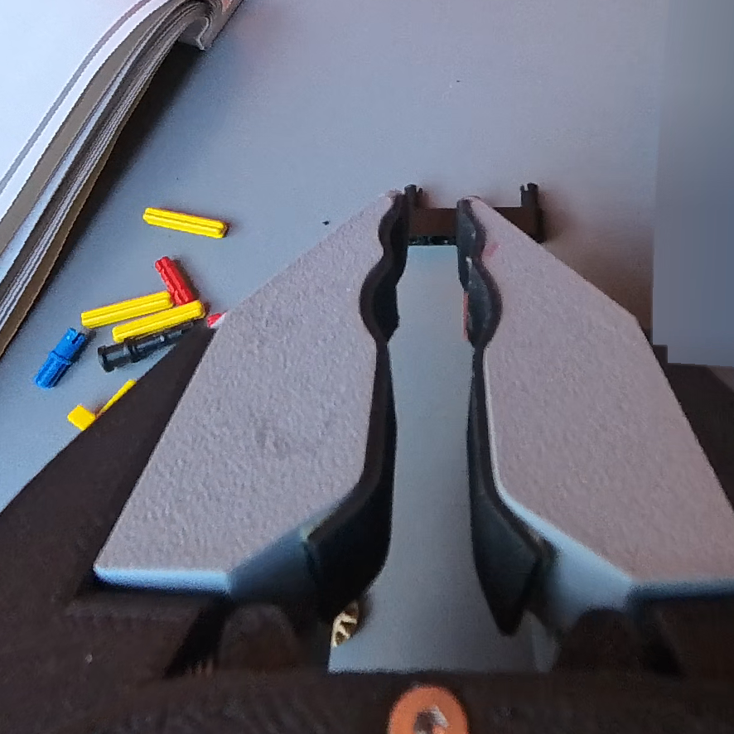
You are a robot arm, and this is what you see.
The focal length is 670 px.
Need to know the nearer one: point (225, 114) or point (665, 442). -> point (665, 442)
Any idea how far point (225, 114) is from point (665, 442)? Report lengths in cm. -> approximately 16.7 cm
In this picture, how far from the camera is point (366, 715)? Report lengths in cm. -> approximately 5.6 cm
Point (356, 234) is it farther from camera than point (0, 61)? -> no
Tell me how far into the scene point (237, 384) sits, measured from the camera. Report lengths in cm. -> approximately 8.9 cm
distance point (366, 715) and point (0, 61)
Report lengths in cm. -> approximately 20.0 cm
